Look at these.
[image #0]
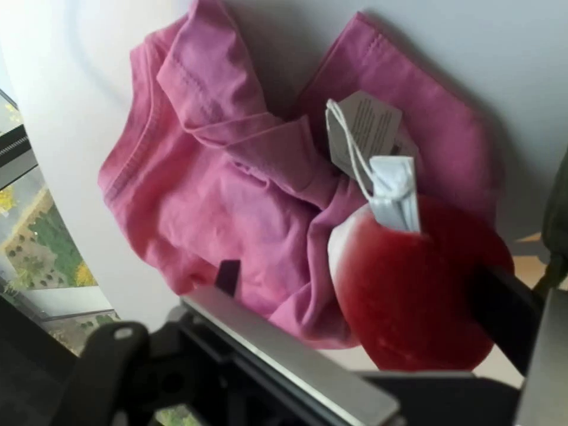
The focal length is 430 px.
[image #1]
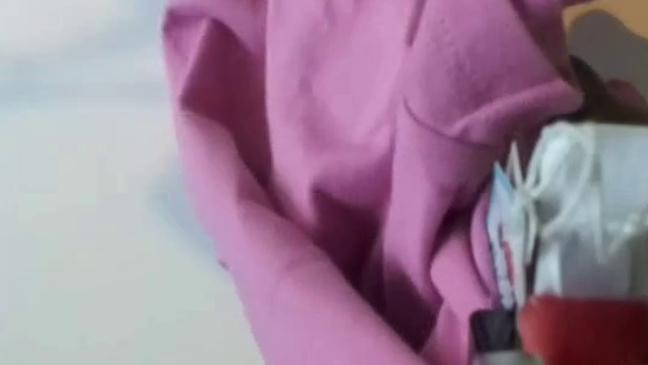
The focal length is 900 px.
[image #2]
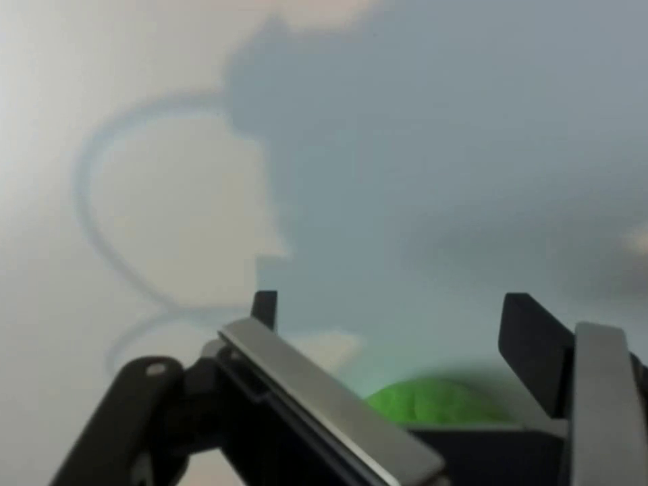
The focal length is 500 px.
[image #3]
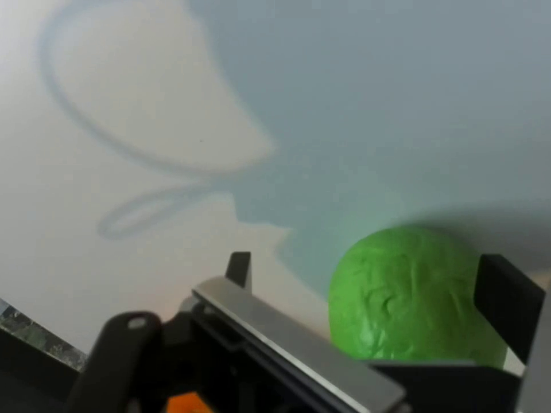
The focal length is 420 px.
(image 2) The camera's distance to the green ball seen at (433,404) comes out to 19.4cm.
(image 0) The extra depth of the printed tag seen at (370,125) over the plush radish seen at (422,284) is 3.5cm.
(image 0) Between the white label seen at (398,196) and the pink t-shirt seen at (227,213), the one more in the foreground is the white label.
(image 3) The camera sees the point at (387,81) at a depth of 16.5cm.
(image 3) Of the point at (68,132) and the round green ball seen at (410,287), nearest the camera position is the round green ball seen at (410,287).
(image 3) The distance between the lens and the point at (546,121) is 15.9cm.
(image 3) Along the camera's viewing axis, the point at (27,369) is 74.3cm out.
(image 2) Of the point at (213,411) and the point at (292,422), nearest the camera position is the point at (292,422).
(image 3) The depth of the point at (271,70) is 17.3cm.
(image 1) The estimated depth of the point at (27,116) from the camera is 38.5cm.
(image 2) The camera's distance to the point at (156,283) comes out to 22.6cm.
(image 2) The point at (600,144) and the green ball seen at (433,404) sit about 10.9cm from each other.
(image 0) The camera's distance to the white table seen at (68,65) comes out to 25.1cm.
